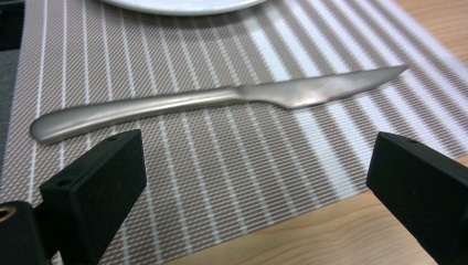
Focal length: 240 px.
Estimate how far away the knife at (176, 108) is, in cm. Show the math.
Actual size: about 21.8 cm
Opposite edges: (30, 129), (396, 77)
Size in the image = sqrt((396 - 30)^2 + (129 - 77)^2) = 370 px
Depth = focal length * actual size / size in the image = 240 * 21.8 / 370 = 14.1 cm
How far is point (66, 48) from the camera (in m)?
0.156
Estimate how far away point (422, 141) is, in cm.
14.0
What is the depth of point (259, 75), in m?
0.157
